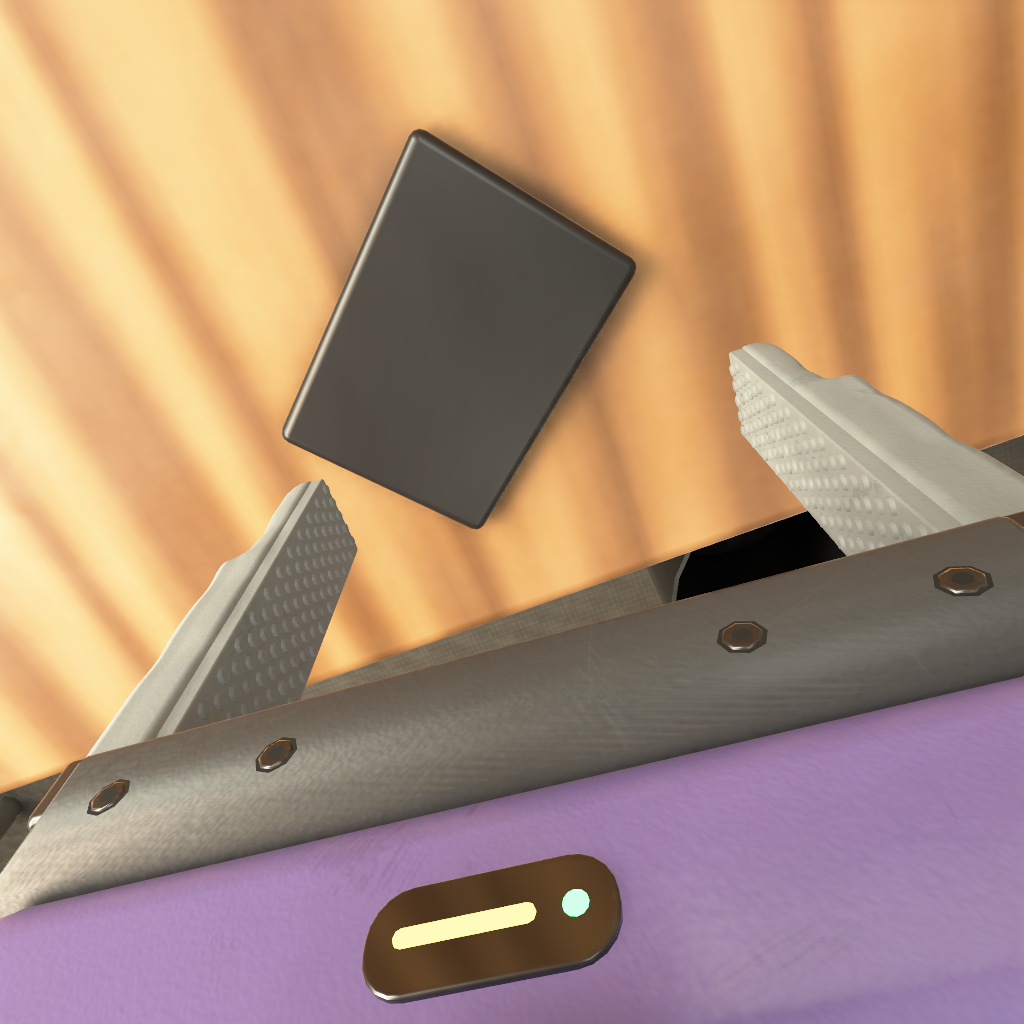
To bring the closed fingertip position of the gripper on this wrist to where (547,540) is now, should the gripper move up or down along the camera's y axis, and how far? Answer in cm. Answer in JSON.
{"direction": "down", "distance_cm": 2.6}

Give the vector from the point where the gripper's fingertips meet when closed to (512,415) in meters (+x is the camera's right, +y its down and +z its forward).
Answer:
(-0.005, -0.018, 0.051)

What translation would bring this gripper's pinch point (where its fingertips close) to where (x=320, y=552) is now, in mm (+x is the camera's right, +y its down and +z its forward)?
(-53, 25, -13)

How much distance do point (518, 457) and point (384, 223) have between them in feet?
0.286

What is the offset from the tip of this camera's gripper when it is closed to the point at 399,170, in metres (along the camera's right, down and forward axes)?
(-0.038, -0.086, 0.017)

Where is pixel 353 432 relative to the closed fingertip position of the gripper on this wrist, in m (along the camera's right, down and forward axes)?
(-0.060, -0.013, 0.051)

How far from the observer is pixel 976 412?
25.0cm

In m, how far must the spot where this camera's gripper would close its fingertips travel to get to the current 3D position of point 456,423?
0.059

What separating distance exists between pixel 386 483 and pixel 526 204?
10.4 centimetres

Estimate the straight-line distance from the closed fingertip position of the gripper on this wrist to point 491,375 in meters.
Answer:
0.055

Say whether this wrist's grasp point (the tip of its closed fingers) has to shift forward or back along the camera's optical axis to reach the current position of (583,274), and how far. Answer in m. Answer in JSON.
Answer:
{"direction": "forward", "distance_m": 0.031}

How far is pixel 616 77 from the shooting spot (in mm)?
200

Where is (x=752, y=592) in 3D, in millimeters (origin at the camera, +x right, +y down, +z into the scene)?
(25, 8, 72)

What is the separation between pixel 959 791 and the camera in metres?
0.047

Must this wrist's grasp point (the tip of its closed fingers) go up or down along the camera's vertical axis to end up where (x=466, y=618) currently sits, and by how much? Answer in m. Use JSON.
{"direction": "down", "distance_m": 0.059}

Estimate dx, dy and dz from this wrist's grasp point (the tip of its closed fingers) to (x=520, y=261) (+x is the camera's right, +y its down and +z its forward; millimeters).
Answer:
(-2, -63, 29)

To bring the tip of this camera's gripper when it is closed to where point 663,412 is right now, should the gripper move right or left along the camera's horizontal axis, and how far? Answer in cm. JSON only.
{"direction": "right", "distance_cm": 4.9}

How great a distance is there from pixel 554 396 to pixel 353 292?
0.240 ft

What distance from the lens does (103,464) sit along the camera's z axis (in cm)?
24.7

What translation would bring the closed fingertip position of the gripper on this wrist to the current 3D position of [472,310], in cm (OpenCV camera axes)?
(-1.8, -5.0, 3.5)
